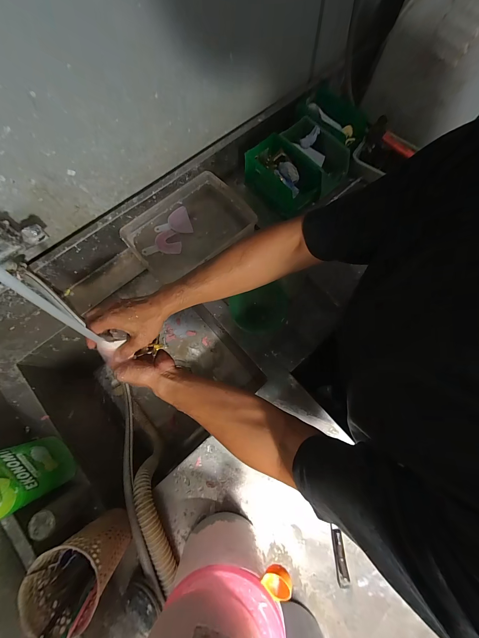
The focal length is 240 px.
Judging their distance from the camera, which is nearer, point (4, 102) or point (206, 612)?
point (206, 612)

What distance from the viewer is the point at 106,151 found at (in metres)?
0.45

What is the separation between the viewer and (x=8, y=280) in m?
0.27

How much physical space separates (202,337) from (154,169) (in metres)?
0.51

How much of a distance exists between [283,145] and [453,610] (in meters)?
0.72

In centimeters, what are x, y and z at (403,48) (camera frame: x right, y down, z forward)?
(35.0, -57.8, 51.3)

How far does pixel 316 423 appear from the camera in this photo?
516 mm

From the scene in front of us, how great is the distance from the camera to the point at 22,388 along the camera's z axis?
51.3cm

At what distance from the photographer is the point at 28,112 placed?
1.132 ft

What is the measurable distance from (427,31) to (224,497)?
1010 millimetres

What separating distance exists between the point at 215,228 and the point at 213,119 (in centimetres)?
24.0

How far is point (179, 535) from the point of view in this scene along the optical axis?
0.45 m

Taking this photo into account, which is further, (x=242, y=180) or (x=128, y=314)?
(x=242, y=180)

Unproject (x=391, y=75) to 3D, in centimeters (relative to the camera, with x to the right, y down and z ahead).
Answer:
(34.4, -55.3, 54.6)

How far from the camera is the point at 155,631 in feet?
0.87

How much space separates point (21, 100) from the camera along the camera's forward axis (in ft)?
1.09

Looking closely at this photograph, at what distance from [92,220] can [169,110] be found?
277mm

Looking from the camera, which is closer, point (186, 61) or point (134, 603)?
point (134, 603)

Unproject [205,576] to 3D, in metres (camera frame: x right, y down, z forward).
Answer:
(-0.043, 0.327, 0.306)

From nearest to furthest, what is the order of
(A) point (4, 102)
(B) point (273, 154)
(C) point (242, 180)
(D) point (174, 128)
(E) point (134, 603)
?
(A) point (4, 102)
(E) point (134, 603)
(D) point (174, 128)
(B) point (273, 154)
(C) point (242, 180)

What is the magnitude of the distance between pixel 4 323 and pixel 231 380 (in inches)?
23.30

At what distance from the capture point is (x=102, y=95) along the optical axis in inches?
14.89

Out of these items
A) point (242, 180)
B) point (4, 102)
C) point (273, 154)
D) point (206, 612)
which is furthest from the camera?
point (242, 180)
